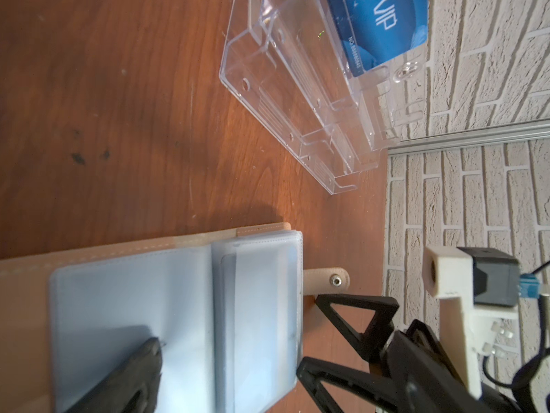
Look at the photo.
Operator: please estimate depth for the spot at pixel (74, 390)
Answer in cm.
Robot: 7.5
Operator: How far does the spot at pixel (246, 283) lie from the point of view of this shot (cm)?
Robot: 12.3
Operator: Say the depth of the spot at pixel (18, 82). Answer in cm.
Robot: 7.1
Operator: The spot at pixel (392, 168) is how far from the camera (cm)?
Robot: 77.3
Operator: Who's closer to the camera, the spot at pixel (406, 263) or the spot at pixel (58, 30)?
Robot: spot at pixel (58, 30)
